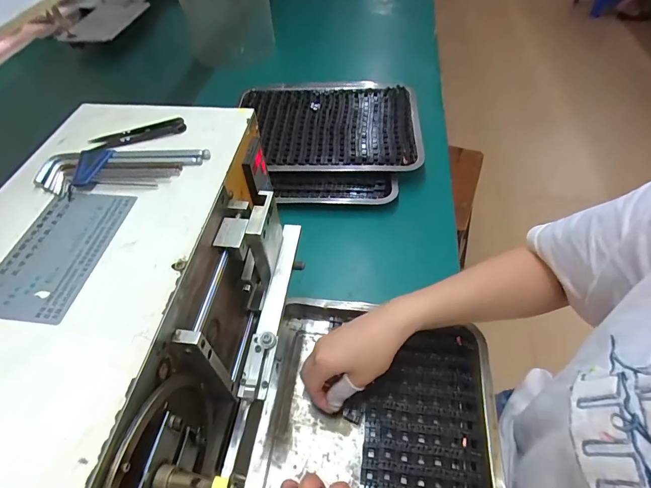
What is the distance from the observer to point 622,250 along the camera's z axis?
0.958 feet

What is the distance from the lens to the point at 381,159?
27.10 inches

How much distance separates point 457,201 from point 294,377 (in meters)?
0.681

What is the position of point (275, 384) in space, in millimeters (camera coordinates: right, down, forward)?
(-61, 173, 471)

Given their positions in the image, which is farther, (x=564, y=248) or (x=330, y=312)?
(x=330, y=312)

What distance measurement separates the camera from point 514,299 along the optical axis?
419mm

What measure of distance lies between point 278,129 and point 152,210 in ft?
1.544

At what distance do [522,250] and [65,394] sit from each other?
441 mm

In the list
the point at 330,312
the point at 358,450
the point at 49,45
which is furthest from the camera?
the point at 49,45

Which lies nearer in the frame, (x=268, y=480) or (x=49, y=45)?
(x=268, y=480)

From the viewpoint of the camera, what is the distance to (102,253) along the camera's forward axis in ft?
1.020

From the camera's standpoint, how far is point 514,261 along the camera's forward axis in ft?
1.390

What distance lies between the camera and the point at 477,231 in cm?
185.1

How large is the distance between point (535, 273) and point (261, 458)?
36.3 centimetres

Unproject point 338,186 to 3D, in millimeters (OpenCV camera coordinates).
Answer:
(24, -103, 684)

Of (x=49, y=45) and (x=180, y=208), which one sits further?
(x=49, y=45)

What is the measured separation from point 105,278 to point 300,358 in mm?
272

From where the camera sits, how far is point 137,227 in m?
0.326

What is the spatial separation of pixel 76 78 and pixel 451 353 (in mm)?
1376

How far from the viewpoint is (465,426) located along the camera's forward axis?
42.2cm

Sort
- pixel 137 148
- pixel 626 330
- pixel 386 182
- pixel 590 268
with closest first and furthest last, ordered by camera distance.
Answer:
pixel 626 330 < pixel 590 268 < pixel 137 148 < pixel 386 182

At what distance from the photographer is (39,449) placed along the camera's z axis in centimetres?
22.0

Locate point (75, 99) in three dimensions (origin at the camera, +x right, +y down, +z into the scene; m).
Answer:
(-0.826, -0.477, 1.258)
